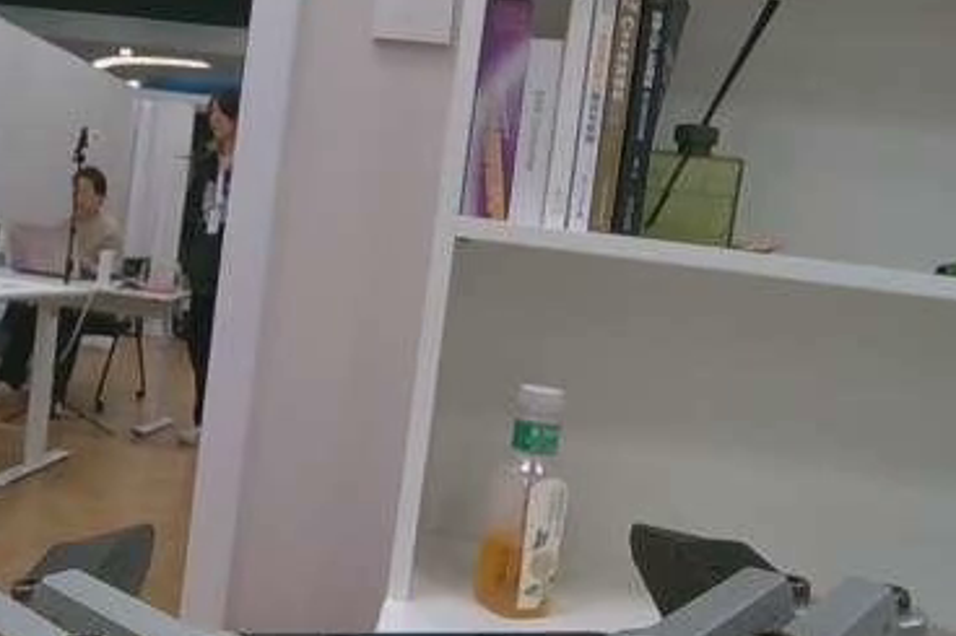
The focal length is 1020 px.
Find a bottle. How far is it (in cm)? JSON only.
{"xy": [520, 554], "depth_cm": 88.9}
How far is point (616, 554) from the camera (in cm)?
110.8
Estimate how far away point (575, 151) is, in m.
0.914
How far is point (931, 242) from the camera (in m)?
1.051
